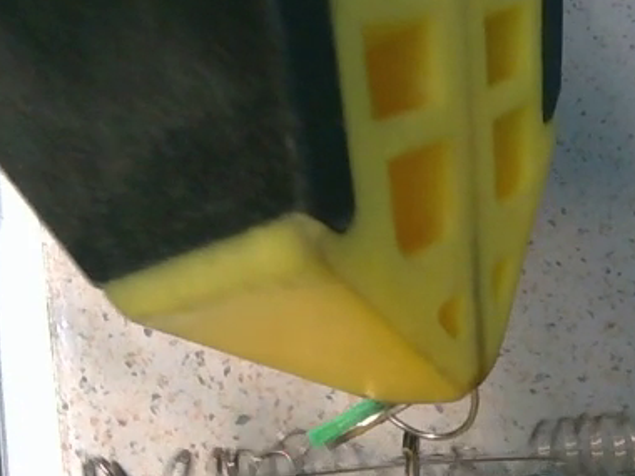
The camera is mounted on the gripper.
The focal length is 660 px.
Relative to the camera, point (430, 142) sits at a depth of 0.060m.
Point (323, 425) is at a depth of 0.235m.
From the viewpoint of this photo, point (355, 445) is 0.237m away.
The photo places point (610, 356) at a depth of 0.247m.
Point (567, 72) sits 0.287m from the camera.
